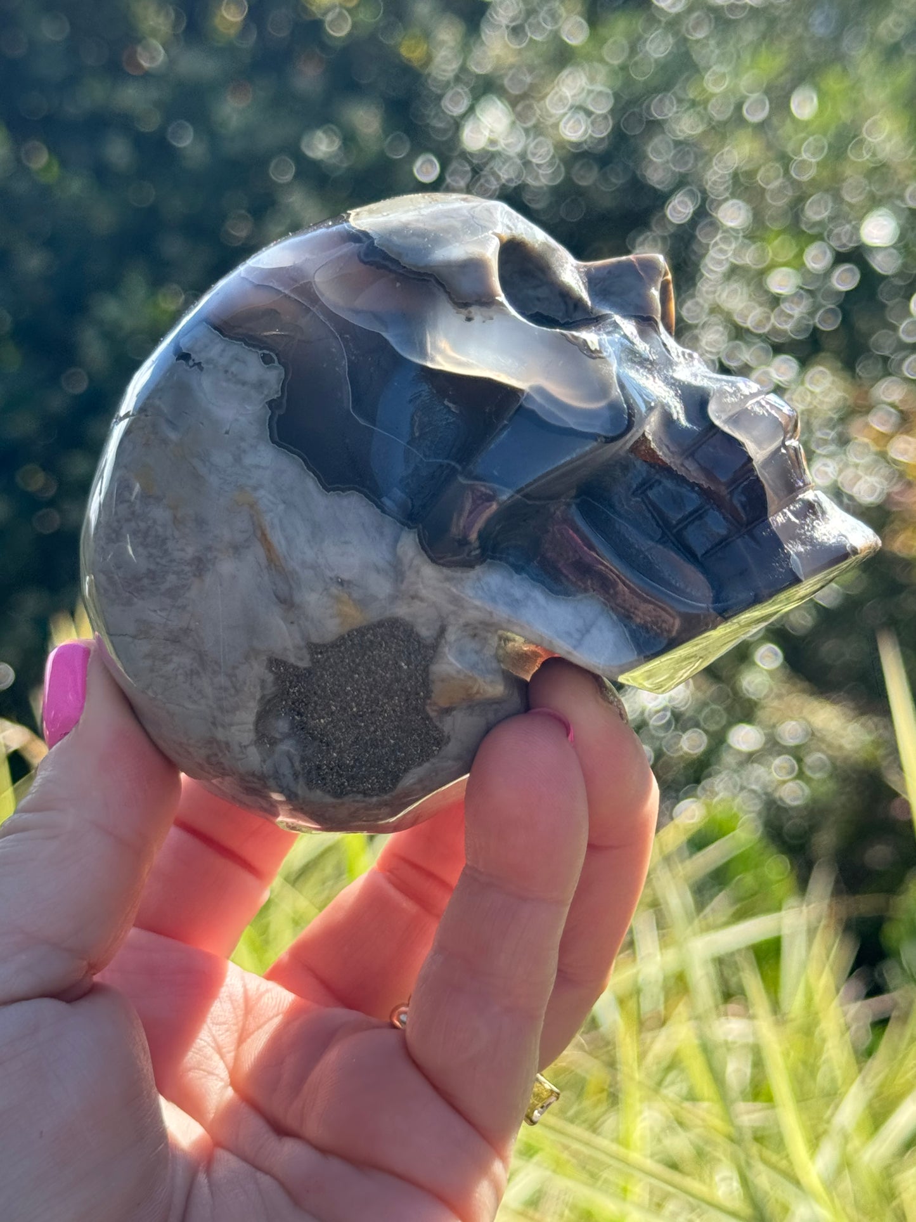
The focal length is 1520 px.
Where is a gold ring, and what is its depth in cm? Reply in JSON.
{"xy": [537, 1090], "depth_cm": 19.3}
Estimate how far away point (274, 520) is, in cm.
15.4
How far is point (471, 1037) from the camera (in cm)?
16.6
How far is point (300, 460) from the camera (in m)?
0.15
